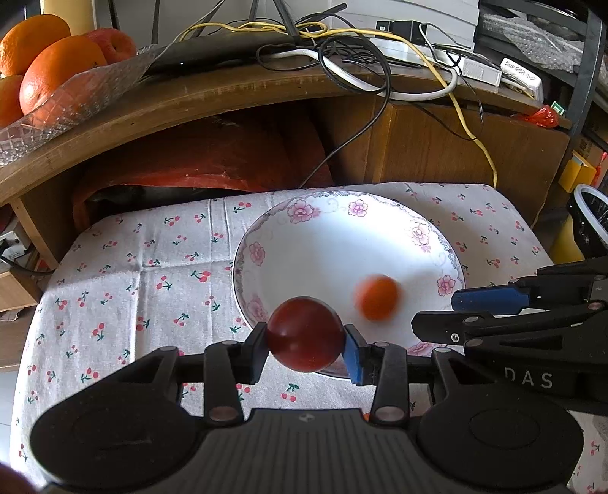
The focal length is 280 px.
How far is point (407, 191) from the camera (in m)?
0.31
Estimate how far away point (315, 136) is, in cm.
41.2
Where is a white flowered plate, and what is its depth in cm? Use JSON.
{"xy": [315, 246], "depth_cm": 25.6}
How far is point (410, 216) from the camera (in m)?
0.25
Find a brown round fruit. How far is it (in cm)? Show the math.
Position in the image: (304, 331)
Edge pixels: (274, 310), (335, 359)
Size in the image = sqrt((335 - 274)^2 + (359 - 310)^2) = 78 px
Actual size: about 3.9 cm
Depth = focal length * actual size / size in the image = 280 * 3.9 / 78 = 14.0 cm
